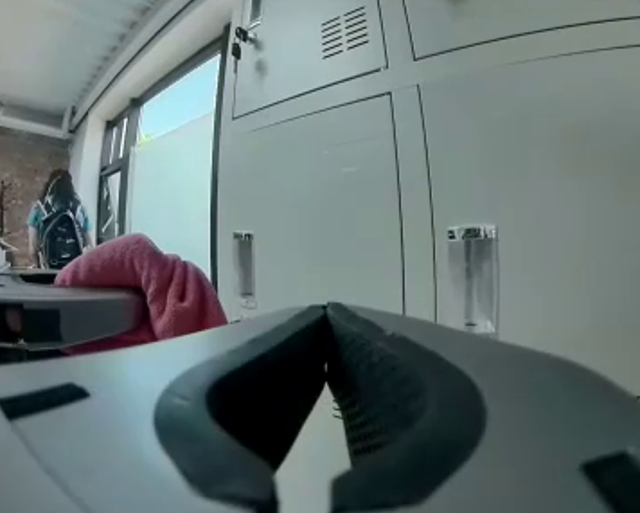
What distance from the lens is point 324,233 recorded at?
12.37 inches

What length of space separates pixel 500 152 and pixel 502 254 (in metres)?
0.09

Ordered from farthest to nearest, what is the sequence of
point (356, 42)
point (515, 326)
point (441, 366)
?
point (356, 42)
point (515, 326)
point (441, 366)

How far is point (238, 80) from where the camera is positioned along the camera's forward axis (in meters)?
0.37

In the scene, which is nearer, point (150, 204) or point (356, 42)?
point (356, 42)

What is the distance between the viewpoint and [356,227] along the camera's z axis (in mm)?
290

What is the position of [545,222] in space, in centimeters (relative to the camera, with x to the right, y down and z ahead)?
(19.1, -1.8, 19.2)

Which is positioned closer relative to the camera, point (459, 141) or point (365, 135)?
point (459, 141)

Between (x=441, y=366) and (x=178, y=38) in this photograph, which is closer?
(x=441, y=366)

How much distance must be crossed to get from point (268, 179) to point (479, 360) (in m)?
0.33

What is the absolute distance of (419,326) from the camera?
101mm

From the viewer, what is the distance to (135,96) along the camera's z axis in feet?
7.01

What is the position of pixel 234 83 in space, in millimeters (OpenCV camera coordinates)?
(-148, -278, 378)

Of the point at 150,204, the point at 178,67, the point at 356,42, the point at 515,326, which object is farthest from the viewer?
the point at 150,204

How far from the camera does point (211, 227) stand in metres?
1.48

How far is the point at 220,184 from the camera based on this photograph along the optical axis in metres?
0.41

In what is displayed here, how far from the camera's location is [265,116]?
1.136ft

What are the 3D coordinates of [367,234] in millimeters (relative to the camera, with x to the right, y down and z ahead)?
(50, -22, 285)

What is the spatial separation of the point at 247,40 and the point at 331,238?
35.2 cm

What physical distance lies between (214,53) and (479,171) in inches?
80.46

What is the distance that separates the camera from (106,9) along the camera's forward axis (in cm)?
118.3

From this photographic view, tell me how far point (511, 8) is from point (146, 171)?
2.73m

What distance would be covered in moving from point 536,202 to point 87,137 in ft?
13.43
